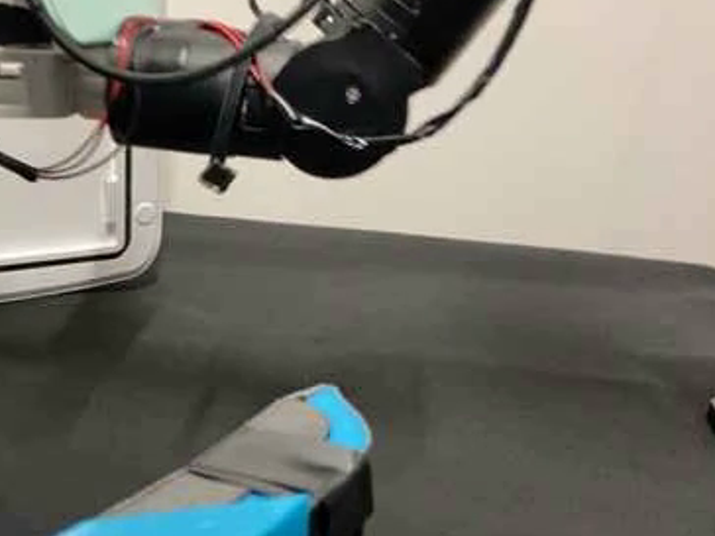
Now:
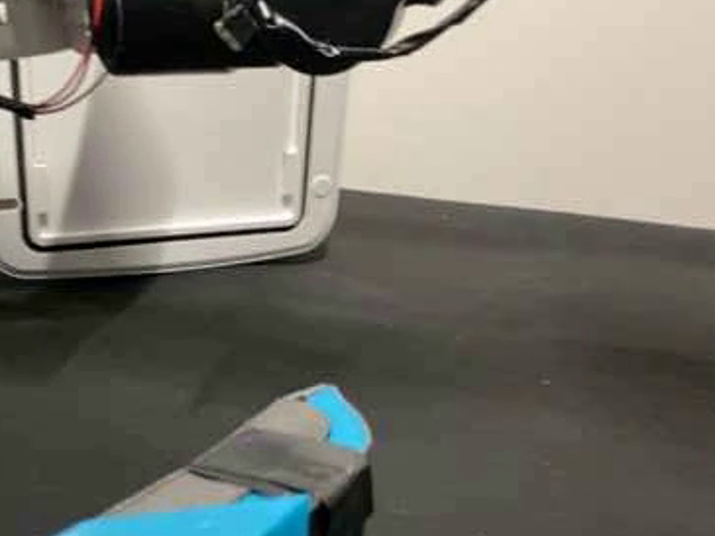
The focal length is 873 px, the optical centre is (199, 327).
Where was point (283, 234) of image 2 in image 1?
[110, 261]
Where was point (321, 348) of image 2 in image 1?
[140, 373]
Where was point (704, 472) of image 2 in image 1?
[480, 471]
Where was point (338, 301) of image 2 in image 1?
[161, 325]
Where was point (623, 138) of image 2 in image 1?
[426, 161]
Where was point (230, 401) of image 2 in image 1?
[44, 433]
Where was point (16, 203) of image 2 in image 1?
out of view
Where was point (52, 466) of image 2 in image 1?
out of view
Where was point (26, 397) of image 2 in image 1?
out of view
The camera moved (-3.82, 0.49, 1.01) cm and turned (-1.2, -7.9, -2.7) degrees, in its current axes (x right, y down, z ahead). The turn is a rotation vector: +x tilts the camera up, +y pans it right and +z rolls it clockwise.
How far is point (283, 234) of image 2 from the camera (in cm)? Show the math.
In image 1: (110, 261)
Lens distortion: small
Corrected for the turn = (110, 261) rotated by (1.2, 7.9, 2.7) degrees = (234, 242)
Shift in x = 234 - 283 = -49 px
Pixels from centre = 234 - 199 = 35 px
Depth = (focal length * move right - pixels from centre * move ahead) / shift = (873 * (-3.82) - 35 * 1.01) / (-49) = (-3334.86 - 35.35) / (-49) = -3370.21 / (-49) = 68.8 cm
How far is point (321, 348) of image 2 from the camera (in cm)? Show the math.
In image 1: (140, 373)
Lens distortion: small
Corrected for the turn = (140, 373) rotated by (1.2, 7.9, 2.7) degrees = (259, 355)
Shift in x = 259 - 321 = -62 px
Pixels from centre = 259 - 199 = 60 px
Depth = (focal length * move right - pixels from centre * move ahead) / shift = (873 * (-3.82) - 60 * 1.01) / (-62) = (-3334.86 - 60.6) / (-62) = -3395.46 / (-62) = 54.8 cm
